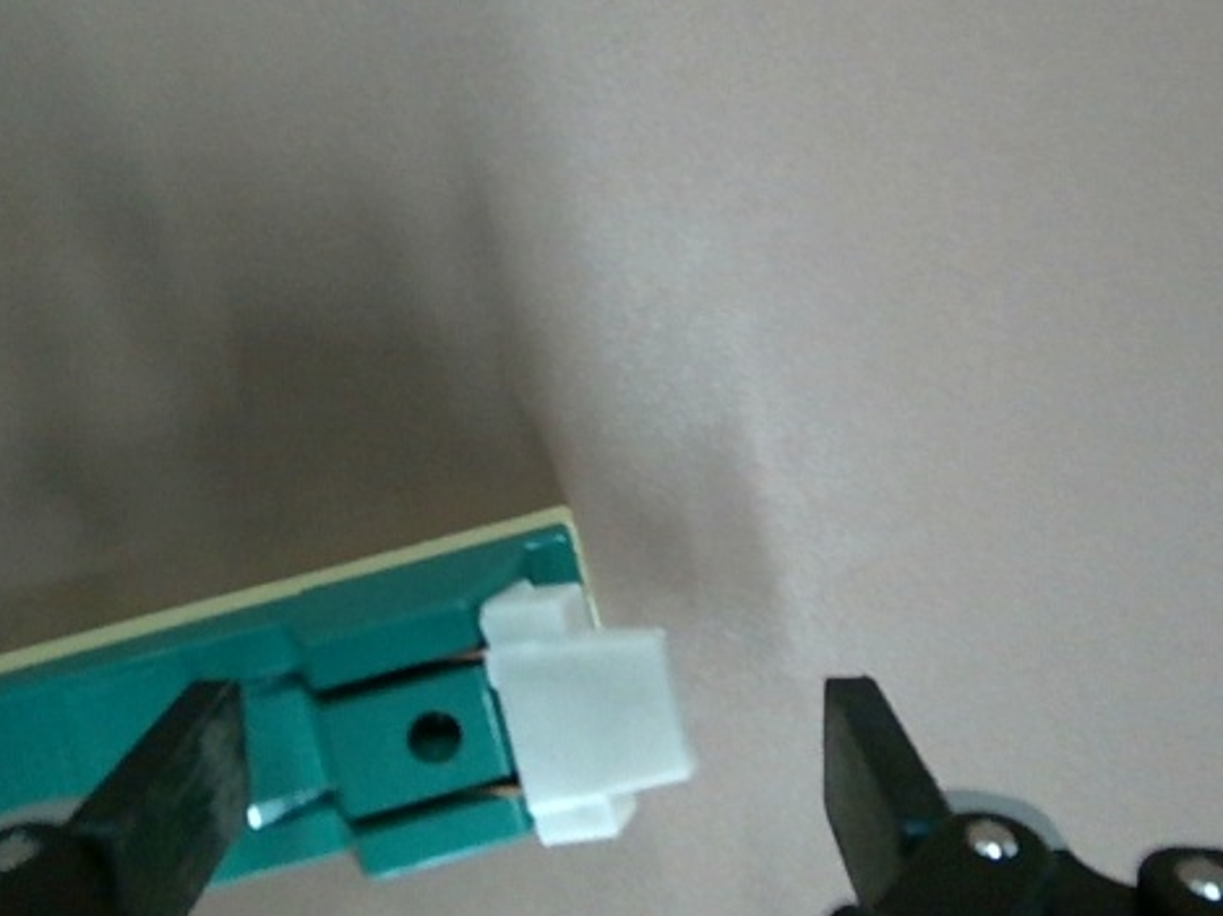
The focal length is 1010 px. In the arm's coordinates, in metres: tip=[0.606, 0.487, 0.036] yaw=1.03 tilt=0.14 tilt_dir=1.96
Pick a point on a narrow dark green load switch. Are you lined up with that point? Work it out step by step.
Narrow dark green load switch: at (447, 708)
Where the gripper would land: (534, 715)
Error right in the picture ≈ -0.014 m
Error up in the picture ≈ 0.003 m
Picture right, in the arm's axes = (cos(yaw), sin(yaw)) = (cos(1.03), sin(1.03)) = (0.515, 0.857)
Picture up, in the arm's axes = (-sin(yaw), cos(yaw)) = (-0.857, 0.515)
Move = error right · picture right + error up · picture up = -0.014 · (0.515, 0.857) + 0.003 · (-0.857, 0.515) = (-0.010, -0.010) m
New position = tip + move = (0.606, 0.487) + (-0.010, -0.010) = (0.596, 0.477) m
Length of the move = √((-0.010)² + (-0.010)²) = 0.014 m
Lined up (within 0.02 m)? 0.014 < 0.02, so yes
